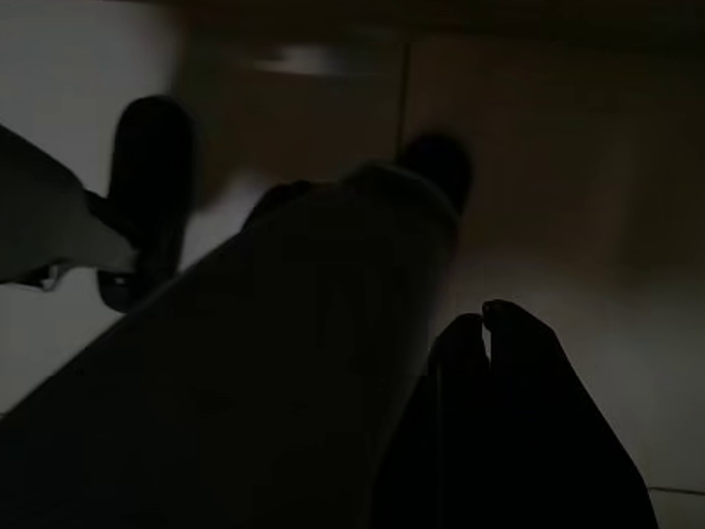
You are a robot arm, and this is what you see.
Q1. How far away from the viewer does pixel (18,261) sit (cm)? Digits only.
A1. 41.0

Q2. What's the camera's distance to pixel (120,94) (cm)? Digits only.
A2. 61.4

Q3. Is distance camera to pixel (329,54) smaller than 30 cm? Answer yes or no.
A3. No.

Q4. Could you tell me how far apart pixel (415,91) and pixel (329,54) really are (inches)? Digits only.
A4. 3.0

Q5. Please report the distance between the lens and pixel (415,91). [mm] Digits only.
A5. 576

